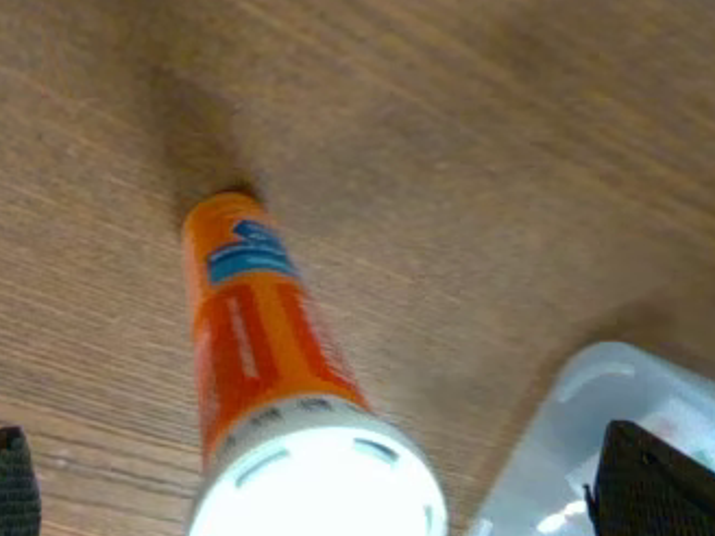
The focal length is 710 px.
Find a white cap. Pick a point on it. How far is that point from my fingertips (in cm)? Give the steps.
Where the fingertips would meet: pixel (315, 463), depth ≈ 9.5 cm
White cap: pixel (317, 526), depth ≈ 8.9 cm
Forward = object depth − fingertip depth = 8.9 − 9.5 = -0.6 cm
Right of the fingertips ≈ 0.0 cm
Down from the fingertips ≈ 0.6 cm
Total distance = √(forward² + right² + down²) = √((-0.6)² + 0.0² + 0.6²) = 0.8 cm
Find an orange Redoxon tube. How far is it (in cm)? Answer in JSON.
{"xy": [269, 360], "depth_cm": 10.9}
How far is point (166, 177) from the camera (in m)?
0.214
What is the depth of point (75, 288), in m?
0.217
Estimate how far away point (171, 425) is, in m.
0.235
